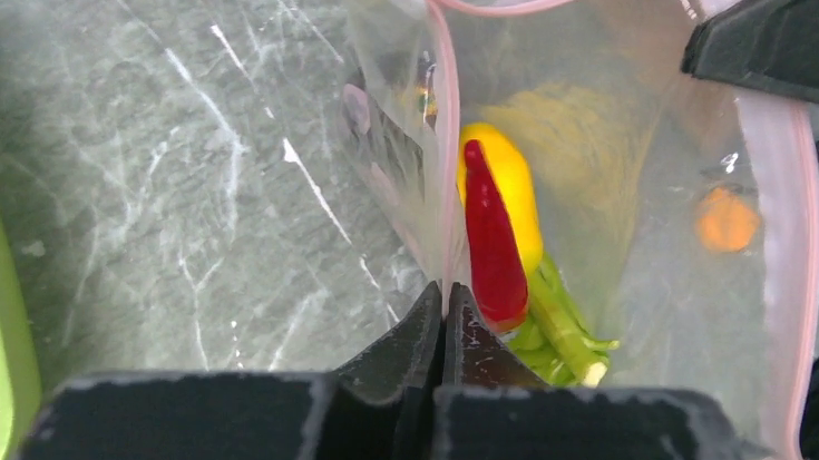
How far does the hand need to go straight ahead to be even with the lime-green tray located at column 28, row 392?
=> 1.9 centimeters
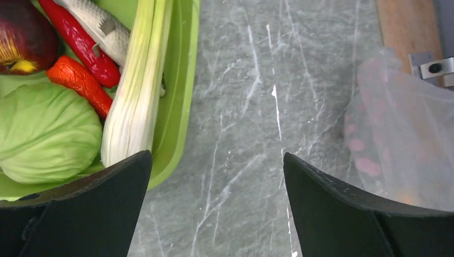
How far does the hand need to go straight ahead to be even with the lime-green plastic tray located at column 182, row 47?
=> 18.6 centimeters
